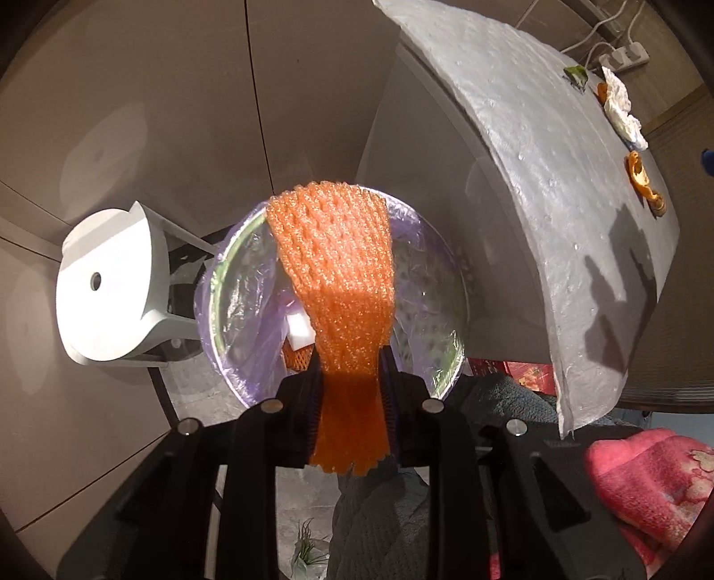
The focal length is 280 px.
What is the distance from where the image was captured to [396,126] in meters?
0.295

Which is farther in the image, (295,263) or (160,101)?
(160,101)

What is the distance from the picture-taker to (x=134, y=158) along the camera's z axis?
0.990 feet

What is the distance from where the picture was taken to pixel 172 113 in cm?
26.9

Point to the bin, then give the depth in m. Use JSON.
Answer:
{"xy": [428, 313], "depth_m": 0.317}

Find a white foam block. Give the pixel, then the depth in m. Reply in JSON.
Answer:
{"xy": [297, 332], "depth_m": 0.425}

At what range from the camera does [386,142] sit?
345 millimetres

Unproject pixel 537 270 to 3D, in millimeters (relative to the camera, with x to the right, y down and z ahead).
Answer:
(107, -11, 132)

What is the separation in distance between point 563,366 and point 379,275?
5.13 inches

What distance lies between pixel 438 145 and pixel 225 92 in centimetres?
30.8

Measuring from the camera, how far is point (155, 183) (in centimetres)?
38.9

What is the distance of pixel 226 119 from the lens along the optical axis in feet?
1.118

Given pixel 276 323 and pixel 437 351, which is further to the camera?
pixel 276 323

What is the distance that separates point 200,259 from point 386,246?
31.83 inches

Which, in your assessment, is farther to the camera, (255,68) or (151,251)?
(151,251)

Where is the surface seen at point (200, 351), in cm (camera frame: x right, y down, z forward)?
(-45.7, 18.6, 72.3)

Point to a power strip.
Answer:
(624, 55)

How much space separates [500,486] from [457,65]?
0.240 metres

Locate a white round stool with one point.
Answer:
(107, 284)

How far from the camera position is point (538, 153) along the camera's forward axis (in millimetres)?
136

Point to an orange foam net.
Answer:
[335,268]

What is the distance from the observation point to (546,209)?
132mm
